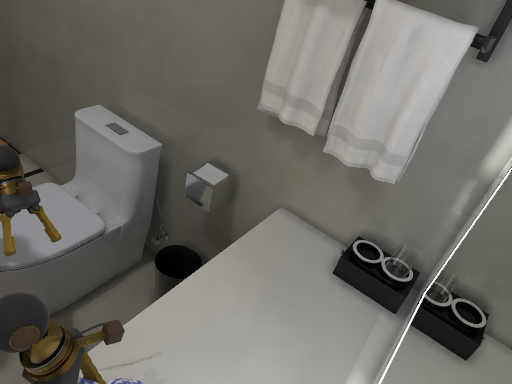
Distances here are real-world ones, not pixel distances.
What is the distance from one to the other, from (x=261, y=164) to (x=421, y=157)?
590 mm

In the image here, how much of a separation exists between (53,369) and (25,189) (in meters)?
0.50

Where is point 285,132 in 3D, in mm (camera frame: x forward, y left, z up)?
(1482, -104, 210)

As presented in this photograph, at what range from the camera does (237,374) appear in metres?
1.02

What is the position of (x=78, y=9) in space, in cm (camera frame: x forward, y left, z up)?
(187.5, 79.3, 81.5)

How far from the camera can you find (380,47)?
41.60 inches

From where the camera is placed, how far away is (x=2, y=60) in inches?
95.42

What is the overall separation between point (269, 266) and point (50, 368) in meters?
0.86

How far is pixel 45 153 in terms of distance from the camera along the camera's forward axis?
2.54 metres

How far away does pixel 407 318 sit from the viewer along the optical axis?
1272 mm

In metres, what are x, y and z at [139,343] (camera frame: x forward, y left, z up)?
(1.031, 0.286, -0.372)

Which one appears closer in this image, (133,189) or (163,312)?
(163,312)

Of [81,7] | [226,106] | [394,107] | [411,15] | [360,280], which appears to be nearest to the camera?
[411,15]

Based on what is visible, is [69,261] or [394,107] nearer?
[394,107]

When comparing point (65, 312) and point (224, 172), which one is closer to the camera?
point (224, 172)

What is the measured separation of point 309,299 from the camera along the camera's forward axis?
1.27m

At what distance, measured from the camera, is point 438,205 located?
1.26m

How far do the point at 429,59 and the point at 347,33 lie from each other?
0.26 meters

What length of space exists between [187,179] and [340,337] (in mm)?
837

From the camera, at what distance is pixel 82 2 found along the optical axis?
184.2 centimetres

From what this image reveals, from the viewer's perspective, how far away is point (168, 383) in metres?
0.97

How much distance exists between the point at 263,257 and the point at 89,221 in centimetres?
83.2

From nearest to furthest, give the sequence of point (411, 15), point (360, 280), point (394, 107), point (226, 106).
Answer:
point (411, 15)
point (394, 107)
point (360, 280)
point (226, 106)
